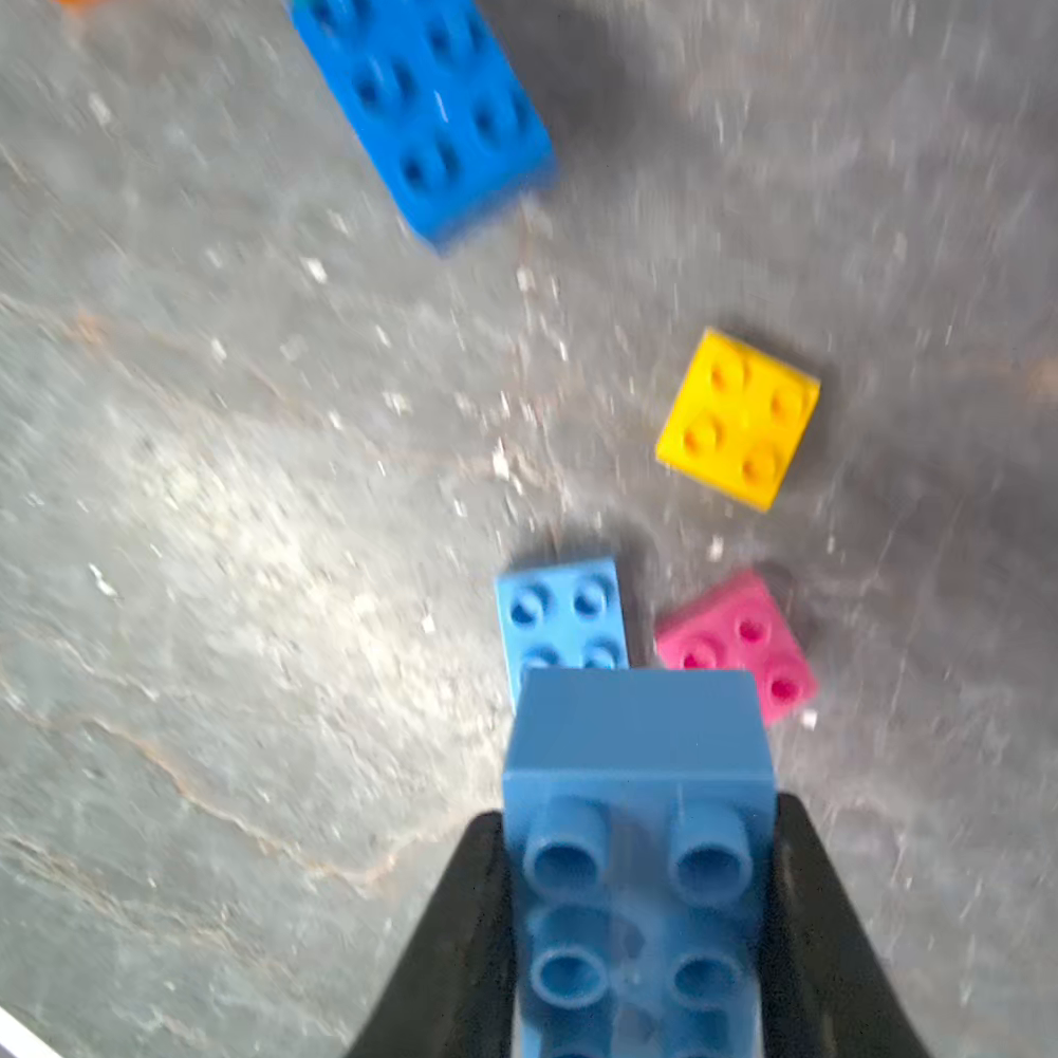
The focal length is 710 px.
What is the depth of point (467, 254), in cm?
19.6
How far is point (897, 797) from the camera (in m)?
0.205
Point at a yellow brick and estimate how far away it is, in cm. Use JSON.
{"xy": [745, 404], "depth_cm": 17.9}
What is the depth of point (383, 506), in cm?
20.1
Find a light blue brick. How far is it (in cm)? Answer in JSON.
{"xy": [562, 602], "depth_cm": 18.4}
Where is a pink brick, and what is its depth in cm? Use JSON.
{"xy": [731, 633], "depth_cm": 18.2}
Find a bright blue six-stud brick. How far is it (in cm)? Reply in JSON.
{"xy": [386, 17], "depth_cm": 13.5}
